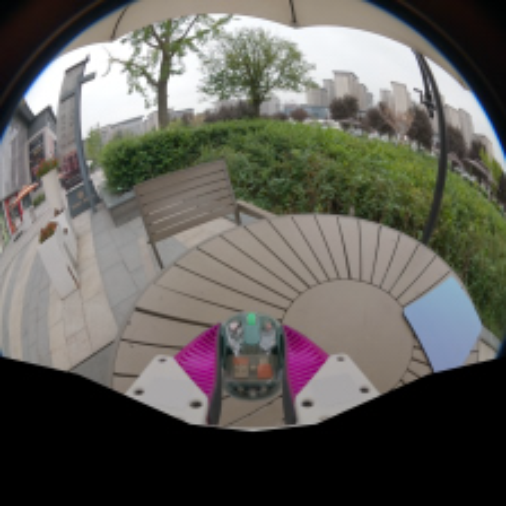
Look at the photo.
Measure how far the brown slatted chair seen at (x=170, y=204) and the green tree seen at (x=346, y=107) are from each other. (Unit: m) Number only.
6.243
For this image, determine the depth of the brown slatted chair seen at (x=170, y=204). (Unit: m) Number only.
0.852
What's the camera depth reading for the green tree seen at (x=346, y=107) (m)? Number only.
4.208
